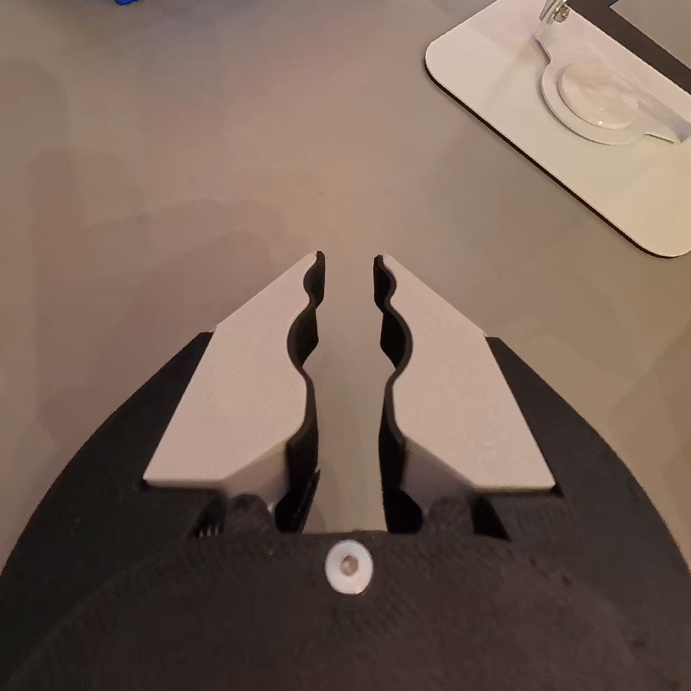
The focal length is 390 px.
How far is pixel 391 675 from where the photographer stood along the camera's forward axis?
0.151 feet

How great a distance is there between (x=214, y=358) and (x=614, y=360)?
224mm

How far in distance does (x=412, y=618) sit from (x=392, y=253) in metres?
0.188

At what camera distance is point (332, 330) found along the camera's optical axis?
19.9 cm

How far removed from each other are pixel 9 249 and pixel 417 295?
0.197 meters

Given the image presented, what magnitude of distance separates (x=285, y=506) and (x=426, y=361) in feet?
0.380

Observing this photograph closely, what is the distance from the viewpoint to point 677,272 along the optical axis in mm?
246

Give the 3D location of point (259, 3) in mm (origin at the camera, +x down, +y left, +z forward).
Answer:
(-245, 62, 249)

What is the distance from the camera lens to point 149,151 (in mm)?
207

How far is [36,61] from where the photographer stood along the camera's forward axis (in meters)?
0.209

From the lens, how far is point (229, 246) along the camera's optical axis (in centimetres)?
20.1

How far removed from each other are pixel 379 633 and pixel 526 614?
1.7 cm

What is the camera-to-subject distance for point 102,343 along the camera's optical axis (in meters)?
0.180

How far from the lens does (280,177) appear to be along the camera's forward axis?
0.217 meters

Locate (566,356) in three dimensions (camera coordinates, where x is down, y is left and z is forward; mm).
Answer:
(3, -121, 218)

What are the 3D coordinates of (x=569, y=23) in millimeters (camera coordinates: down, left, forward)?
(-269, -185, 292)

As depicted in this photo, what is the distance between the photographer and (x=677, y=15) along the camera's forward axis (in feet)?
1.080

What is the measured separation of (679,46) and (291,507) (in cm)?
48.2
